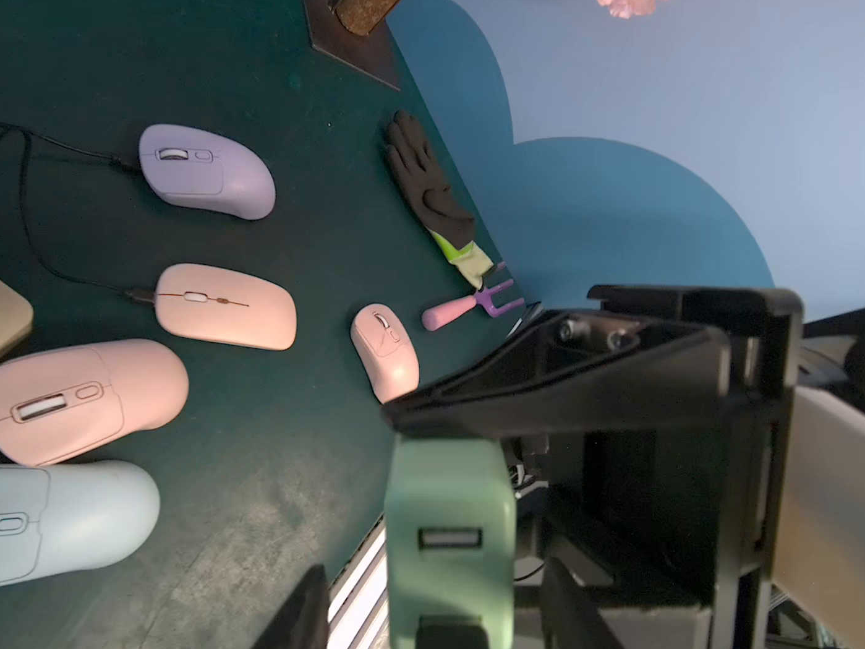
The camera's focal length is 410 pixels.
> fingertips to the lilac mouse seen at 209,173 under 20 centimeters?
No
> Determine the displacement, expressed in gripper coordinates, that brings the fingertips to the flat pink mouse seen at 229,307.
16.2 centimeters left, 4.5 centimeters down and 23.6 centimeters forward
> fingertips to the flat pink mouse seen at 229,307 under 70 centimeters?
Yes
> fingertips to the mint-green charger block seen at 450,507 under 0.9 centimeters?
No
